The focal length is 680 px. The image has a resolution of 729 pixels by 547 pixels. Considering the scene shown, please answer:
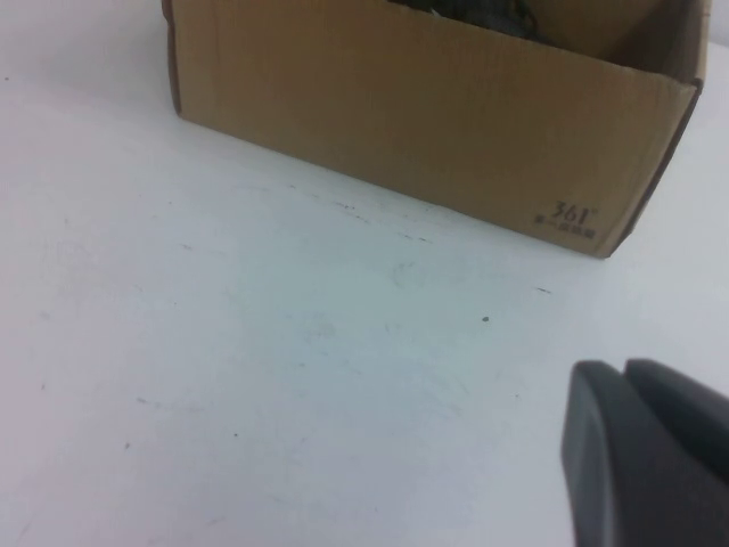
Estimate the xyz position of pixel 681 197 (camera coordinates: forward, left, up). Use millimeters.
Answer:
(497, -235, 60)

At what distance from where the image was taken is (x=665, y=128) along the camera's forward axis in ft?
1.229

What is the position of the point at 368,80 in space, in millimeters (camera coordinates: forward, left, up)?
(423, -8, 124)

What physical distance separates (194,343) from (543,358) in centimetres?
18.7

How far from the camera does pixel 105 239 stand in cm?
40.3

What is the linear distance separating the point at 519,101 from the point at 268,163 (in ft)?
0.577

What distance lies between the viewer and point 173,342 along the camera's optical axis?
354mm

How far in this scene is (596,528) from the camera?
4.03 inches

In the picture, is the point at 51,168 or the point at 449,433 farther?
the point at 51,168

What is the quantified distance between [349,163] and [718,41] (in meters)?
0.442

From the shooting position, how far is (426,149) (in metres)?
0.441

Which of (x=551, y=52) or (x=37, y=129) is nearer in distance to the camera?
(x=551, y=52)

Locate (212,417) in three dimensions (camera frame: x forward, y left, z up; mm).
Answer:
(324, 67, -64)

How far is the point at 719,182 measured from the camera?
0.515 metres

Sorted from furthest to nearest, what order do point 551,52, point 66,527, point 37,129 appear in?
point 37,129, point 551,52, point 66,527

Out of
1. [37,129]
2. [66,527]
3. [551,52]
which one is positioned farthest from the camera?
[37,129]

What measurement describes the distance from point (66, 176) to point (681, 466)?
43.3cm

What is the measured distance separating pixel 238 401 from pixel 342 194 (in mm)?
179

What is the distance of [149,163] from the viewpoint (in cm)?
45.9

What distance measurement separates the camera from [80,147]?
1.520 feet

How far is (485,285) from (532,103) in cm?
10.8

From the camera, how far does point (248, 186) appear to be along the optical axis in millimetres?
454
